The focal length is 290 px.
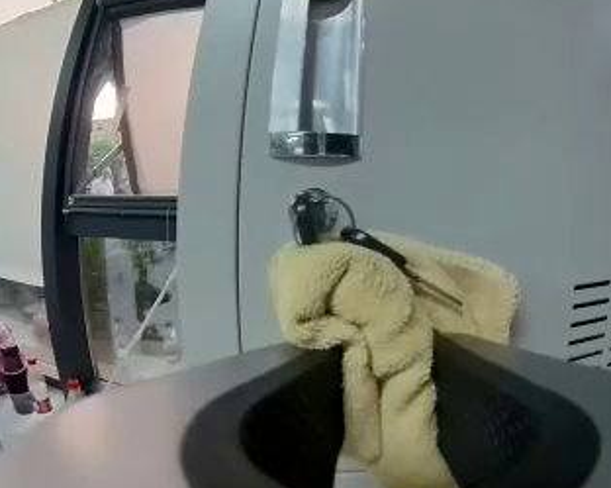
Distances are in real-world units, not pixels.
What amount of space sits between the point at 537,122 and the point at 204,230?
17.5 centimetres

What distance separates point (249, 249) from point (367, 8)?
0.133 m

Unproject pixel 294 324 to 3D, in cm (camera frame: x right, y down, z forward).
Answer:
(-0.4, 2.5, 9.2)

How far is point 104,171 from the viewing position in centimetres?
107.9

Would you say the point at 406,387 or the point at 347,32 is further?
the point at 347,32

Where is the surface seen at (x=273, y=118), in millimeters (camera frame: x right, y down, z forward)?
(-16, -57, 130)

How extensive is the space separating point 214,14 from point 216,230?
0.112 meters

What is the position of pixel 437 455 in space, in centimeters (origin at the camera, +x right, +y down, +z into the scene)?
(4.4, 8.1, 9.4)

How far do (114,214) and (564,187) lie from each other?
3.572 feet

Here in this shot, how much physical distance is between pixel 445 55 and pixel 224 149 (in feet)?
0.388

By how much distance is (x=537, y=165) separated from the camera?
0.115 metres

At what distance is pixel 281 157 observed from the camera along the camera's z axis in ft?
0.431

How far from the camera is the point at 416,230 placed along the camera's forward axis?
12.8 cm

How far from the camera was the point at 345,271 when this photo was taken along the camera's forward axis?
0.090 meters

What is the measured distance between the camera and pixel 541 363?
0.058 meters

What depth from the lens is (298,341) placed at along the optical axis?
0.301 ft

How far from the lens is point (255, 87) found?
13.0cm

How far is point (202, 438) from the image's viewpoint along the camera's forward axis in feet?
0.152

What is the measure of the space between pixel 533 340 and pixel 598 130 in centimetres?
12.7

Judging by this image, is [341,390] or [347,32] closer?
[341,390]

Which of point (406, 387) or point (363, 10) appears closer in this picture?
point (406, 387)
